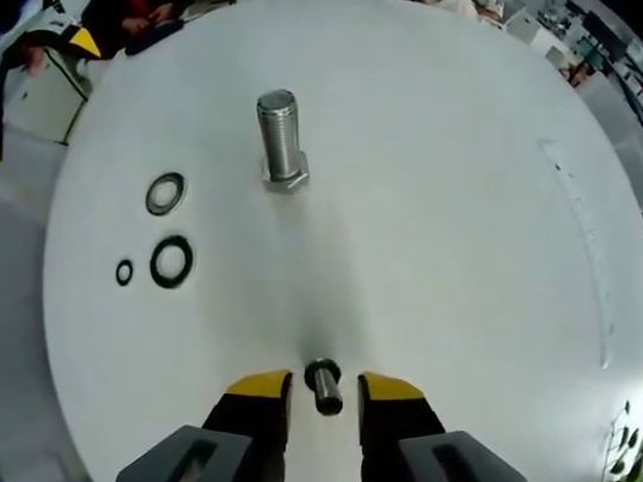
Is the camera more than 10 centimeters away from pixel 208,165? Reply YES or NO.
YES.
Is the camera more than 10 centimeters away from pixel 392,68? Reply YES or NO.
YES.
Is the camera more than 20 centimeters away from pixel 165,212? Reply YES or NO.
NO.
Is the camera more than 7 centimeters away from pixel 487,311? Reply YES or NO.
YES.
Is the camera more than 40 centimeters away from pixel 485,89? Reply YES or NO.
NO.
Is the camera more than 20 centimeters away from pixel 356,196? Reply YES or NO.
NO.
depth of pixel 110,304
From the viewpoint of this photo, pixel 110,304 is 13.0 centimeters away.
